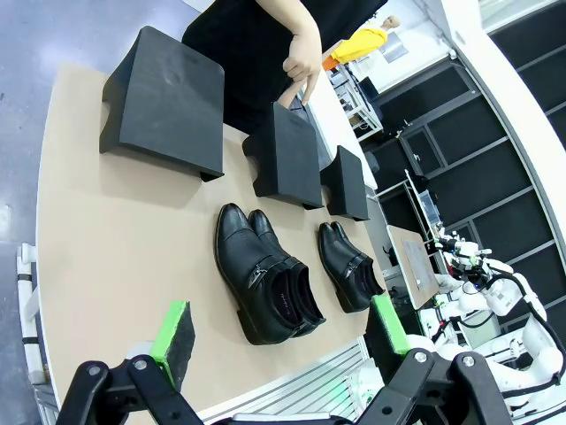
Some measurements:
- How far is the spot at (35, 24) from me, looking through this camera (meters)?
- Close to 1.26 m.
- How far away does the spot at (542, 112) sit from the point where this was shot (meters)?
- Maybe 3.39 m.
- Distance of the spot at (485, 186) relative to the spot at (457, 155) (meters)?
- It comes to 0.71 m.
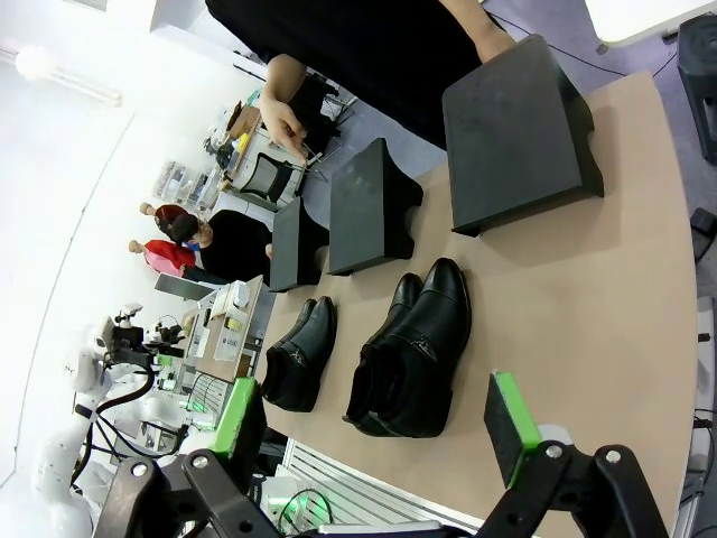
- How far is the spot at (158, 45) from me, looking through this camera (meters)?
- Close to 4.17 m.
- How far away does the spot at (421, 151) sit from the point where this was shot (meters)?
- Maybe 2.59 m.
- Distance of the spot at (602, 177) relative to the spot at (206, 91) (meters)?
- It comes to 5.86 m.
